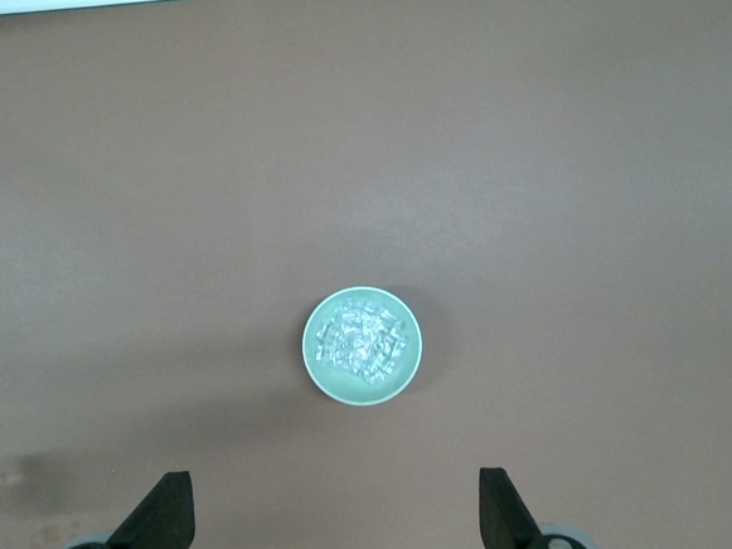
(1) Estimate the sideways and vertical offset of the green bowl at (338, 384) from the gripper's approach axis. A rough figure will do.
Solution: The in-plane displacement from the gripper axis to the green bowl at (338, 384) amounts to 2cm left and 8cm down.
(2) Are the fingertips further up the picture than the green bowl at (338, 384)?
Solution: No.
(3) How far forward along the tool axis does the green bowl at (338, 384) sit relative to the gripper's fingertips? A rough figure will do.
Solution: Moving straight along its axis, the tool tip reaches the level of the green bowl after 40cm.
